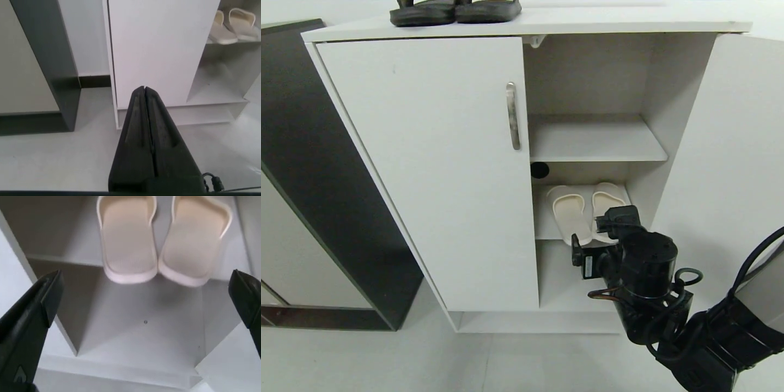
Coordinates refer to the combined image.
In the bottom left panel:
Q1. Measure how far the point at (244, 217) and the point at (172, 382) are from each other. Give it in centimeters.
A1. about 35.1 centimeters

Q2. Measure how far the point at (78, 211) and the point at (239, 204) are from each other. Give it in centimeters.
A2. about 26.0 centimeters

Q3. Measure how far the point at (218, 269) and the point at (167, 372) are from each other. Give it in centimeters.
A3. about 25.5 centimeters

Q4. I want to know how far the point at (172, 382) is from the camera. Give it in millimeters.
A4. about 486 millimeters

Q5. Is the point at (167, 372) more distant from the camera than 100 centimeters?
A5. no

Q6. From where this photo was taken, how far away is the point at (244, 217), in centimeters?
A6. about 33.4 centimeters

